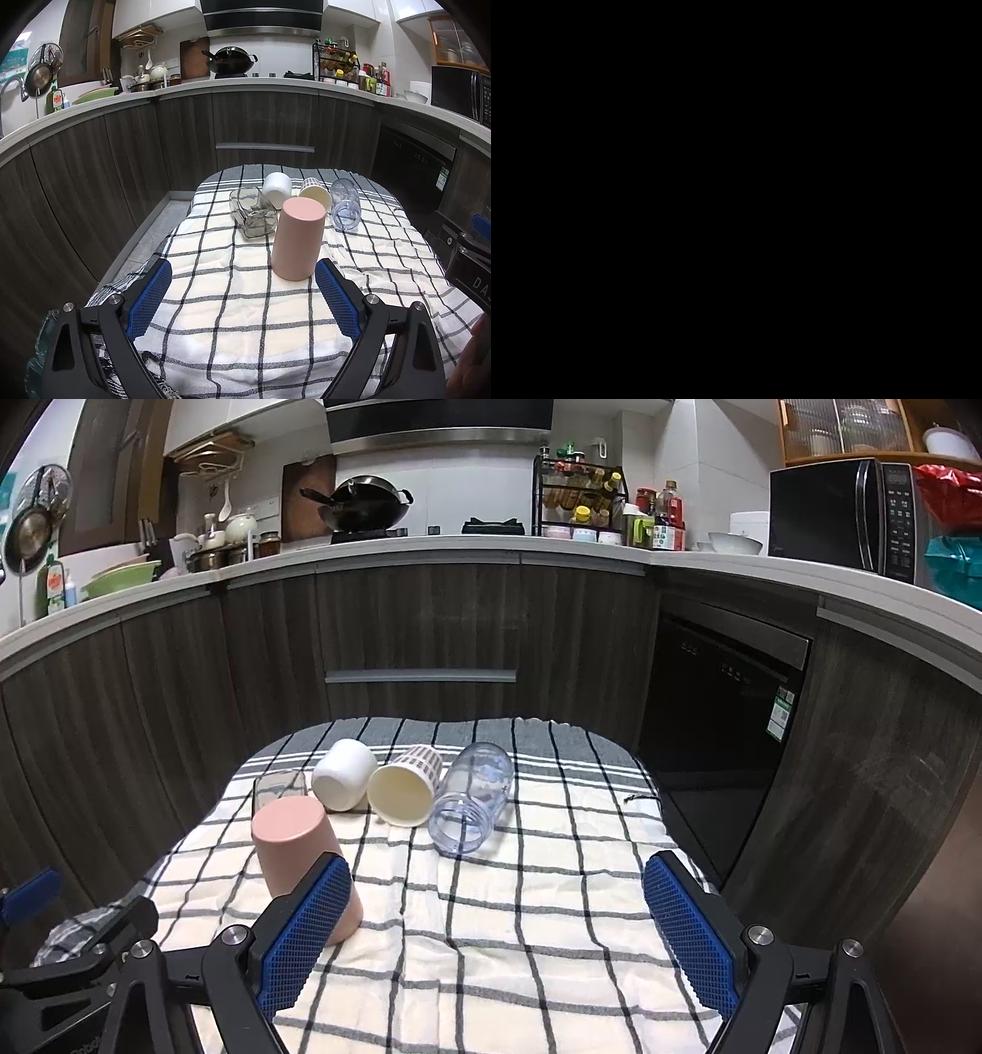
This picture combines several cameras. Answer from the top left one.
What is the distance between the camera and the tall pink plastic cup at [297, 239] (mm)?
225 mm
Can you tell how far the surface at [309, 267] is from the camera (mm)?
248 mm
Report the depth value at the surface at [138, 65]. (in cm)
112.9 cm
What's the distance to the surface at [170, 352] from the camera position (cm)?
16.5 cm
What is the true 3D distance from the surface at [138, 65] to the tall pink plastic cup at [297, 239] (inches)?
74.7 in
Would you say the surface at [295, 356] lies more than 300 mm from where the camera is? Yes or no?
no
